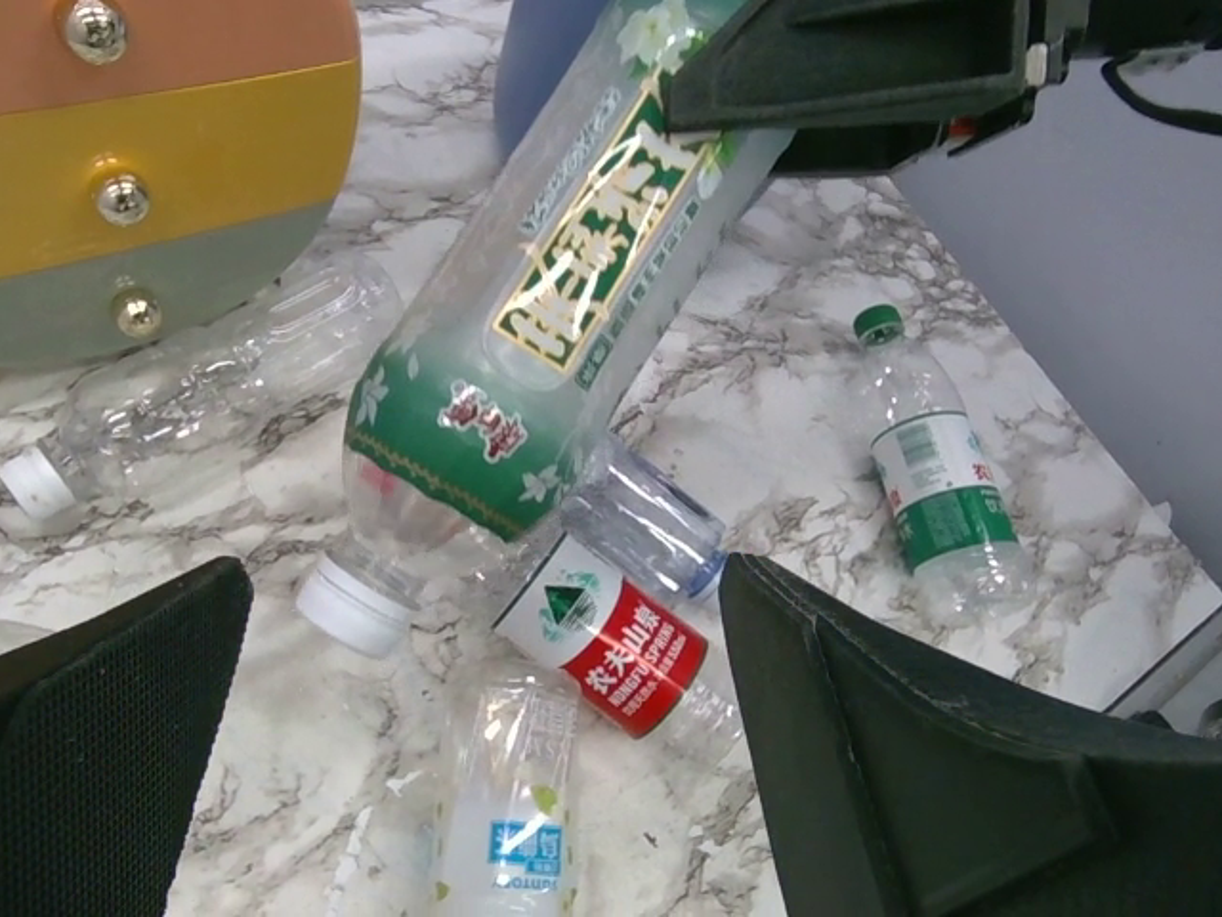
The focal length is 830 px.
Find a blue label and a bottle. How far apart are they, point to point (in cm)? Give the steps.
Blue label: at (524, 841), depth ≈ 33.7 cm
Bottle: at (969, 562), depth ≈ 50.1 cm
Difference in the image plane ≈ 28.7 cm
Depth difference = 50.1 - 33.7 = 16.4 cm
Distance = √(difference in the image plane² + depth difference²) = √(28.7² + 16.4²) = 33.1 cm
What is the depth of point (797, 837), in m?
0.113
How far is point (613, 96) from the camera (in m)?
0.212
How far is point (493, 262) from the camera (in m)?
0.207
